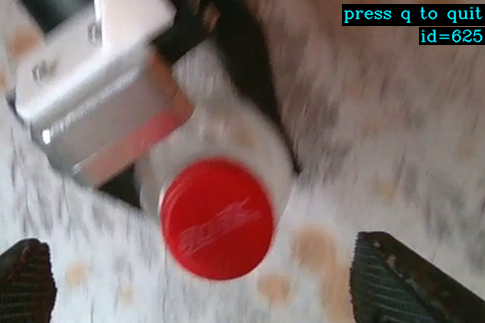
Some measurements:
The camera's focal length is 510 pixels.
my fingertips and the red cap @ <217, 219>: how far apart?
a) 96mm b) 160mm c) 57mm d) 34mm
d) 34mm
